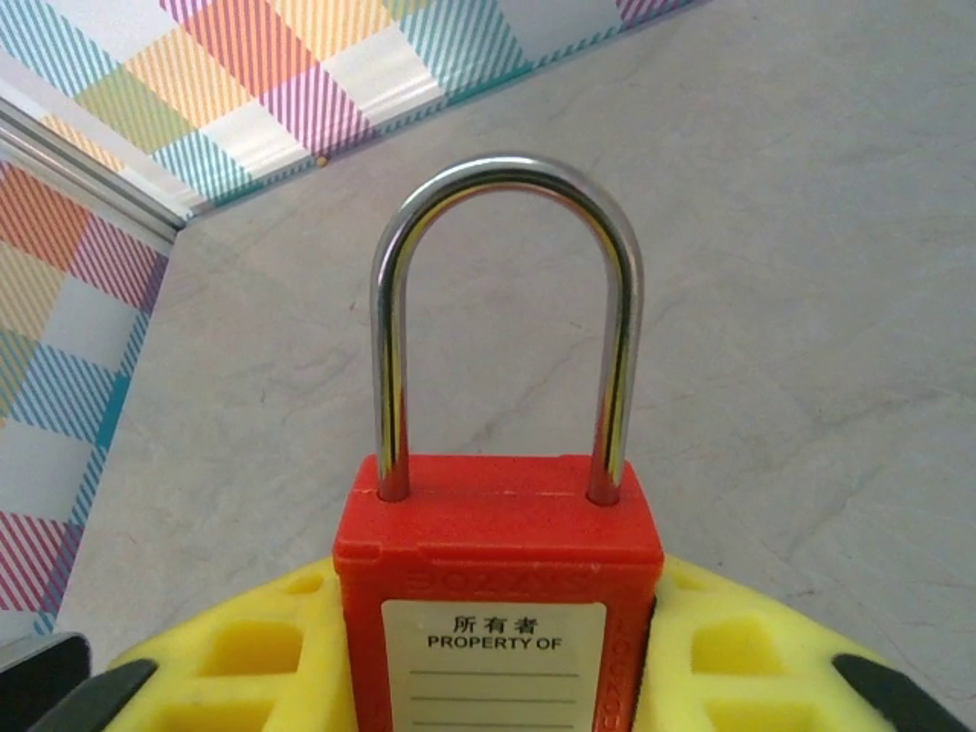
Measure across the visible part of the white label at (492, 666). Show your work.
True span ≈ 2.7 cm
Edge pixels: (389, 666), (598, 666)
Span in pixels = 598 - 389 = 209 px
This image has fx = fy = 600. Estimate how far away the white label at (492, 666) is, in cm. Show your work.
Depth = focal length × true span / span in pixels = 600 × 2.7 / 209 = 7.8 cm
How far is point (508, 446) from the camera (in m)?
0.385
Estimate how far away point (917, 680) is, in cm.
24.5
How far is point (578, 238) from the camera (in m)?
0.424
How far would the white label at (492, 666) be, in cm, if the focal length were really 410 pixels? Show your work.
Depth = focal length × true span / span in pixels = 410 × 2.7 / 209 = 5.3 cm
